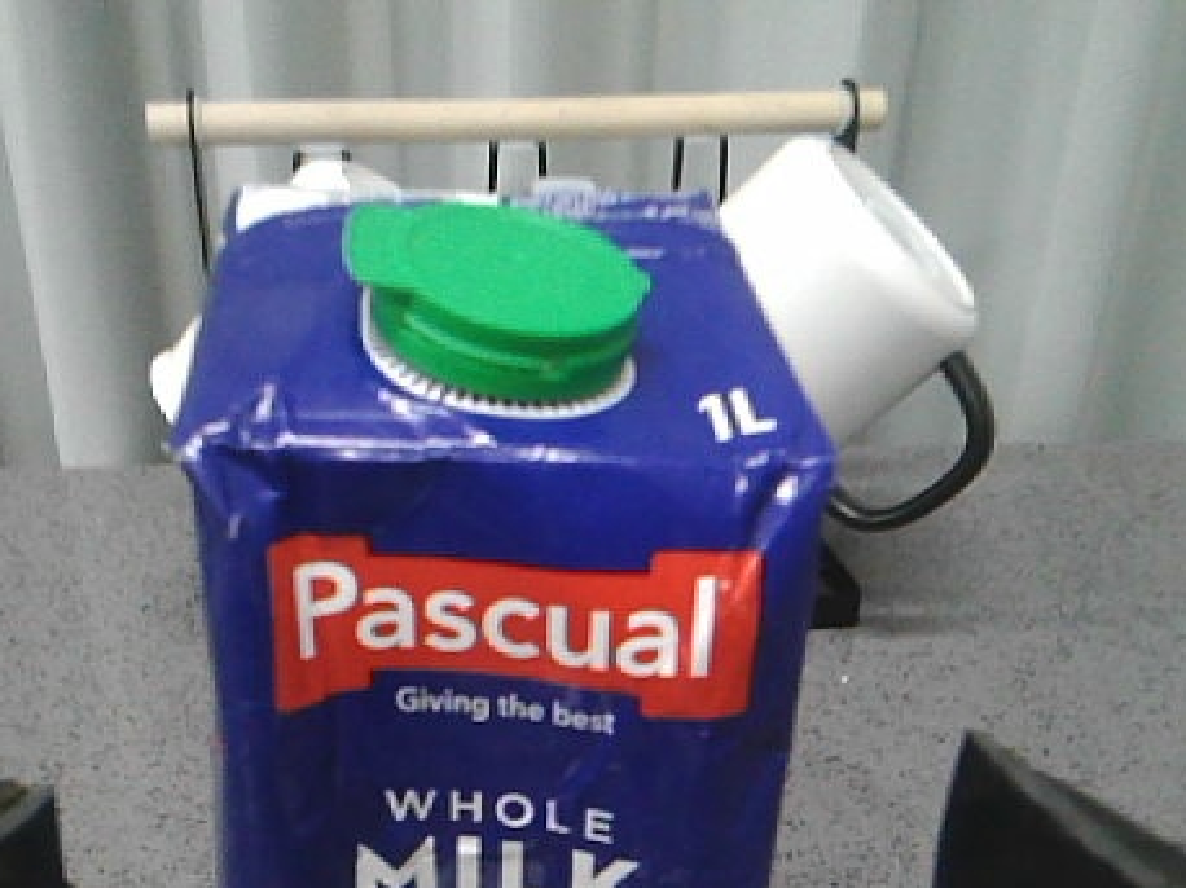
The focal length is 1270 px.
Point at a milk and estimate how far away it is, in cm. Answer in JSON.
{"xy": [498, 780], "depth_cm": 15.2}
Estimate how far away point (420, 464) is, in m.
0.135
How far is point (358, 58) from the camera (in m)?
0.545
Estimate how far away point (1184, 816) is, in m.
0.382
